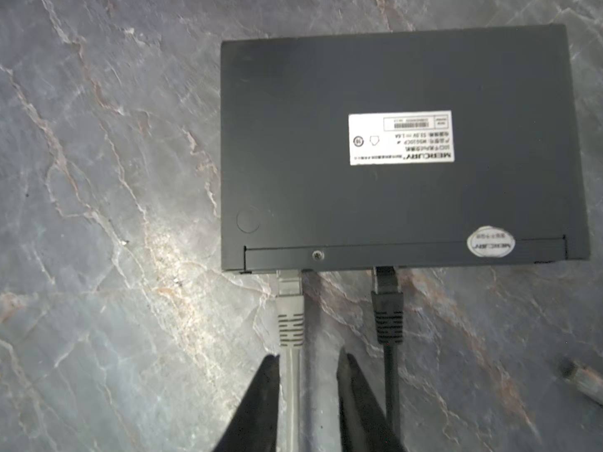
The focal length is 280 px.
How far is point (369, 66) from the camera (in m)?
0.127
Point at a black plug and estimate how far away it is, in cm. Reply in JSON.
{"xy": [387, 312], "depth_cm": 12.6}
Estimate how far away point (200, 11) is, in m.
0.158
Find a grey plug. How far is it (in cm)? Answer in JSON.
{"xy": [290, 312], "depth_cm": 12.6}
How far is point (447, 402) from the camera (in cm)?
13.8
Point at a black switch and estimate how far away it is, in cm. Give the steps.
Position in the image: (401, 144)
Opposite edges: (221, 159), (578, 142)
Size in the image = sqrt((578 - 221)^2 + (159 - 142)^2) = 357 px
Actual size ≈ 15.7 cm
Depth = focal length * actual size / size in the image = 280 * 15.7 / 357 = 12.3 cm
